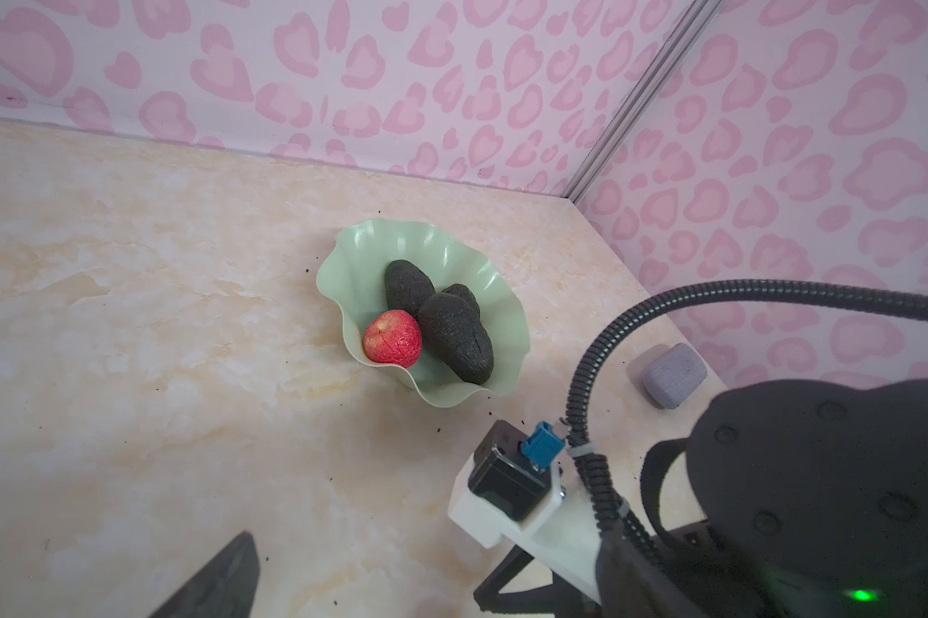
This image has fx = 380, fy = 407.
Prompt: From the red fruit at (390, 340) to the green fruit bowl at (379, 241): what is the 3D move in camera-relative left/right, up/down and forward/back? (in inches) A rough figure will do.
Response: Left 1 in, up 4 in, forward 3 in.

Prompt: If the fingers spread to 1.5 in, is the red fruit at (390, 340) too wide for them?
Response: Yes.

